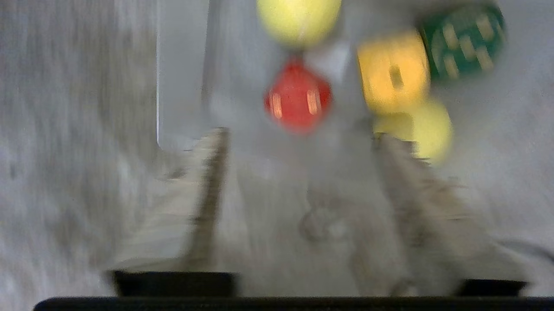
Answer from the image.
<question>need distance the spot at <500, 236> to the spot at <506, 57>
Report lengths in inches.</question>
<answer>8.5 inches</answer>
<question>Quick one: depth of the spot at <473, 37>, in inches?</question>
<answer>7.7 inches</answer>
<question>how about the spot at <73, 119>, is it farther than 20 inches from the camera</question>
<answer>no</answer>
